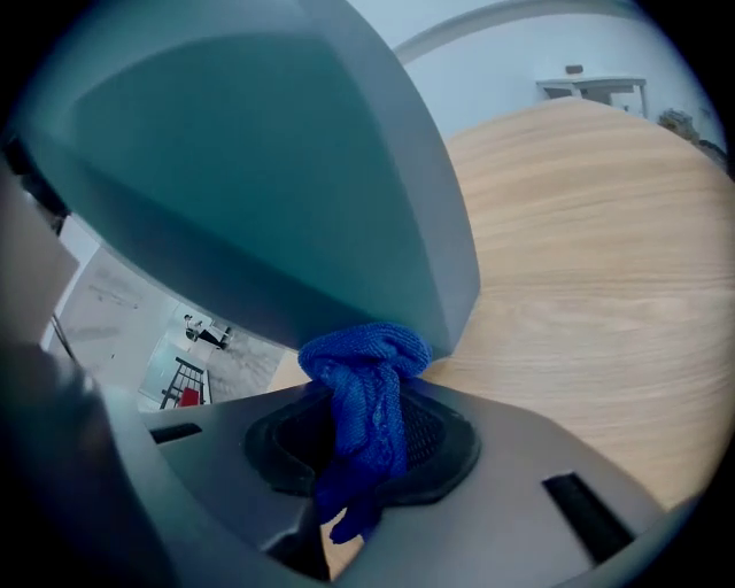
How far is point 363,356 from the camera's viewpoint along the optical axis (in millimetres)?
92

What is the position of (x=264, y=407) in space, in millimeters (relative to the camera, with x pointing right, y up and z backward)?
(-44, -51, -63)

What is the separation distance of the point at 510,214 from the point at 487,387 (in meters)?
0.179

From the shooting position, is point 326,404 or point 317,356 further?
point 317,356

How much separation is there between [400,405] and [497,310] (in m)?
0.102

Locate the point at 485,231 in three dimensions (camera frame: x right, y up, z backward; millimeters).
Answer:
(133, 66, -164)

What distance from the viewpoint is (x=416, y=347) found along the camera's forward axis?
0.095 meters

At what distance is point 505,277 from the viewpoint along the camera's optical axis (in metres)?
0.123

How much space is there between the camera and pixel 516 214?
0.146 meters

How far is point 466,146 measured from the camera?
1.124 ft

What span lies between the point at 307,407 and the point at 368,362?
0.127 feet

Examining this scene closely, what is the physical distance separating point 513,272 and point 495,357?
73mm

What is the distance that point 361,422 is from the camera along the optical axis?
0.071 m

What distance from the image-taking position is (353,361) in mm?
93

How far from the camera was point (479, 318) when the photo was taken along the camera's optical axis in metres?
0.123

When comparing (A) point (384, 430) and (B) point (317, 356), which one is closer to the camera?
(A) point (384, 430)

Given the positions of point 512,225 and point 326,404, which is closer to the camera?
point 326,404

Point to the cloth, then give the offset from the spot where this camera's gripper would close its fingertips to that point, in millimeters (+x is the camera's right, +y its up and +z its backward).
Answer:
(365,391), offset (8, 4, 27)
